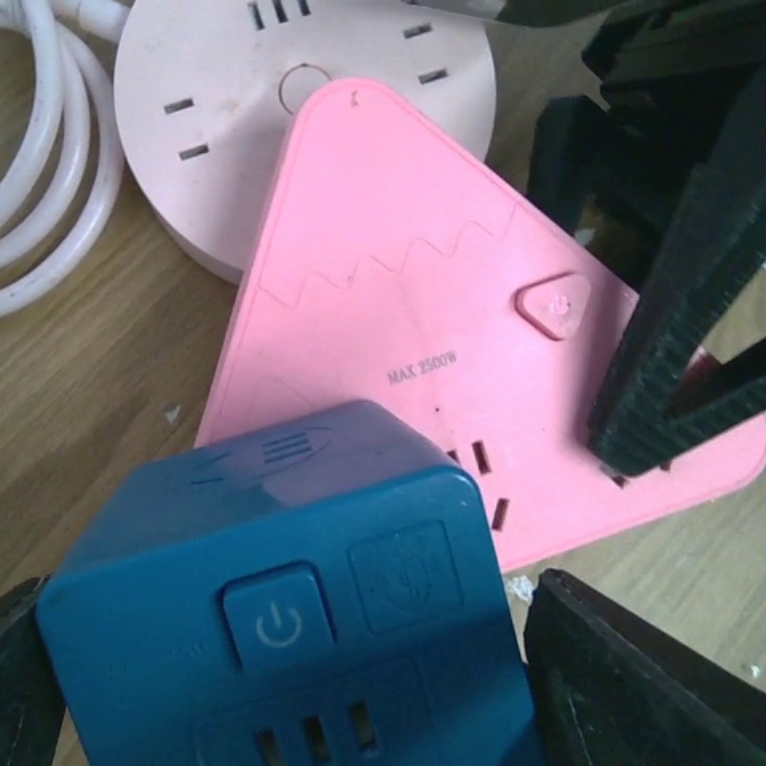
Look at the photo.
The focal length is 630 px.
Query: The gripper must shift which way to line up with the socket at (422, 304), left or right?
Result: Right.
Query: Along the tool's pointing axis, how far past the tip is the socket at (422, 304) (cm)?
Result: Around 5.7 cm.
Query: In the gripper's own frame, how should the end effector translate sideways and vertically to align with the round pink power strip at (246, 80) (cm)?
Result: Left 1.2 cm / up 7.5 cm.
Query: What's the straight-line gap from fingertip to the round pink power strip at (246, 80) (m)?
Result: Around 0.132 m.
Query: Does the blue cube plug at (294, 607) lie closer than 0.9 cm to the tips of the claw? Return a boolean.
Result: False
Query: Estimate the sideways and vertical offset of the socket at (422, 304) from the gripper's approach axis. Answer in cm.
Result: Right 2.7 cm / up 3.1 cm.
